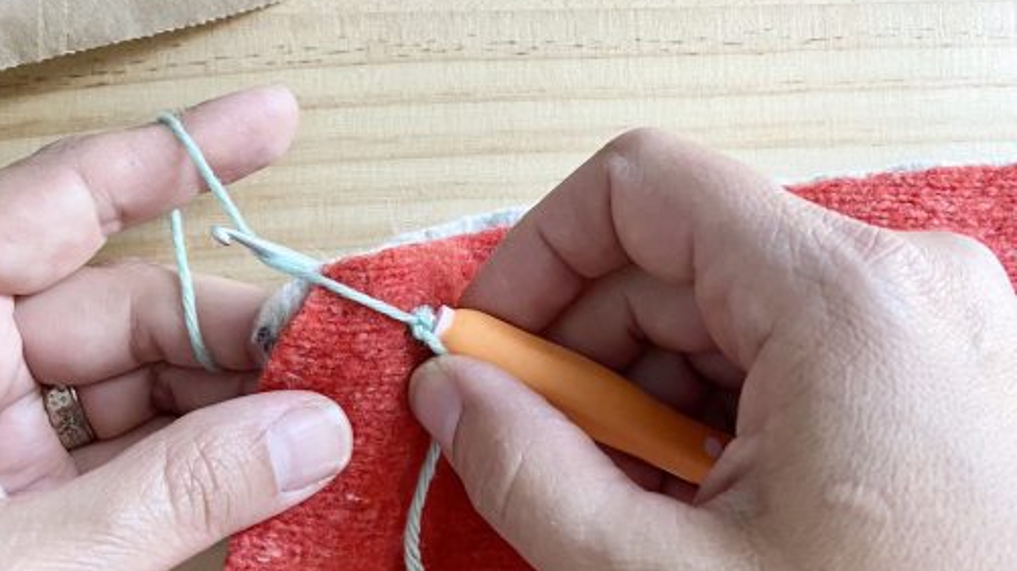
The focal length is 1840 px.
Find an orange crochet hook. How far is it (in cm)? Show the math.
Pixel: (587, 395)
Opposite edges: (439, 313), (713, 462)
Apparent size = sqrt((713 - 439)^2 + (462 - 313)^2) = 312 px
True size: about 5.7 cm
Depth = focal length * true size / apparent size = 1840 * 5.7 / 312 = 33.6 cm
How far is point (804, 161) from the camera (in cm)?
40.3
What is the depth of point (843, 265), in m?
0.31
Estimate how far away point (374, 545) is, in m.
0.36
